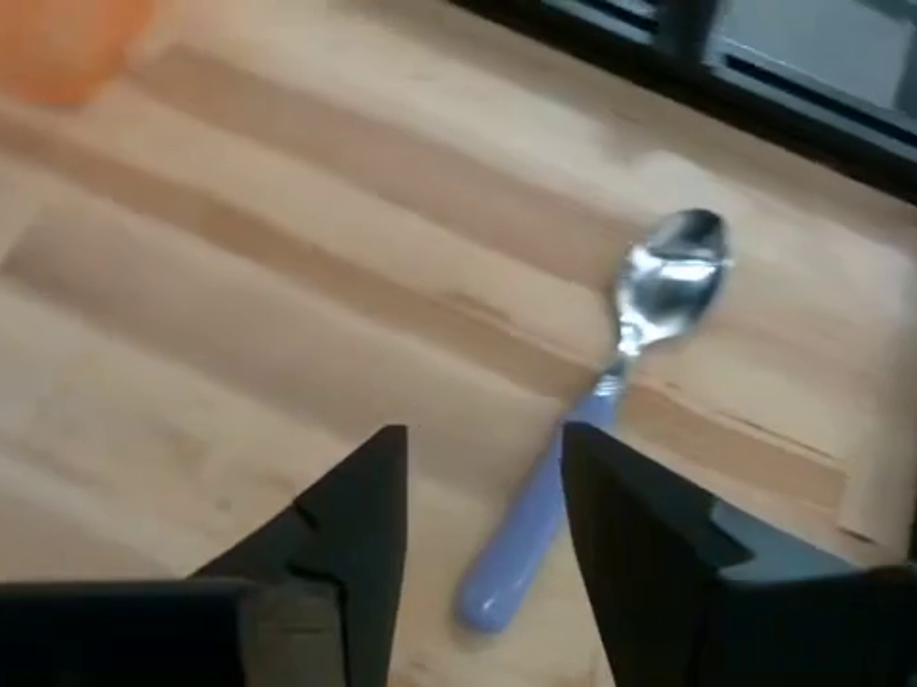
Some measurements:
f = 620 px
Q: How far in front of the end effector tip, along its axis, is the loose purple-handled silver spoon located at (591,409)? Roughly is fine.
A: Approx. 10 centimeters.
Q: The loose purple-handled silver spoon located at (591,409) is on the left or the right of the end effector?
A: Hmm, right.
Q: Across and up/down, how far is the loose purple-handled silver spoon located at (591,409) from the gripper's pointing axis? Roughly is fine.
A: It's 5 centimeters right and 4 centimeters down.
